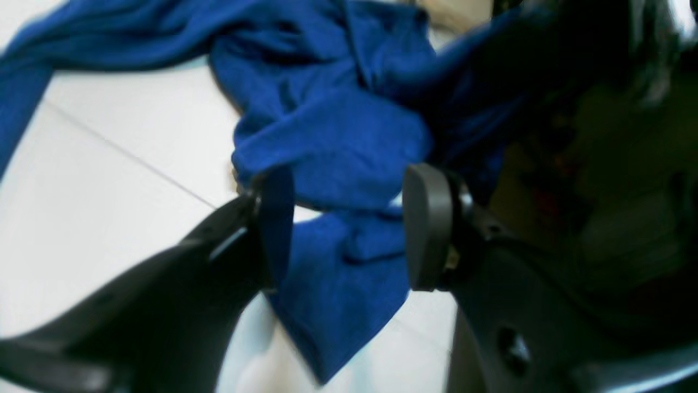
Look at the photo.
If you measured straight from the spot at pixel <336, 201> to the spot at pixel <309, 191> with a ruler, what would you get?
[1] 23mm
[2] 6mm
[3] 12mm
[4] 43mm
1
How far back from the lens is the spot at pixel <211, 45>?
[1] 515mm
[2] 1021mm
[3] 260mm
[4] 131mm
3
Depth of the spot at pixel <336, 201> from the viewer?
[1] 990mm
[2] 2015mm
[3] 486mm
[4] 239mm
4
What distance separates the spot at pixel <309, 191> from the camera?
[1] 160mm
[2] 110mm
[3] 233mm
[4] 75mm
3
